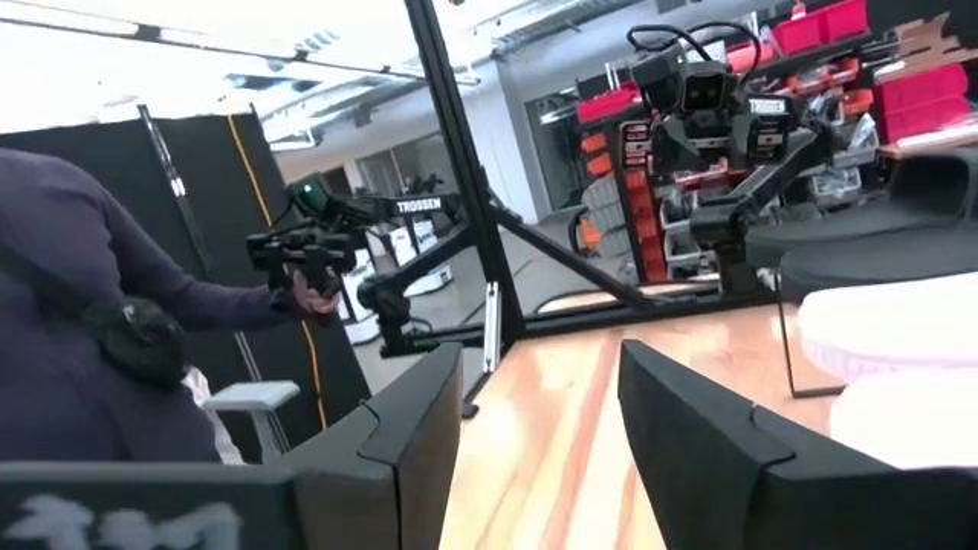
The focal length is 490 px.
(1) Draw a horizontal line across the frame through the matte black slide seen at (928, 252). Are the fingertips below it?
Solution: yes
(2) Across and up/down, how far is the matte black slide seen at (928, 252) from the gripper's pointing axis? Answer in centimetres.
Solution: 23.3 to the right, then 2.7 down
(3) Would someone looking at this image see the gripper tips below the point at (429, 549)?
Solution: no
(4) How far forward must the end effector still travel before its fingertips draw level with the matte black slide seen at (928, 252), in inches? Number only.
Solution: 6.5
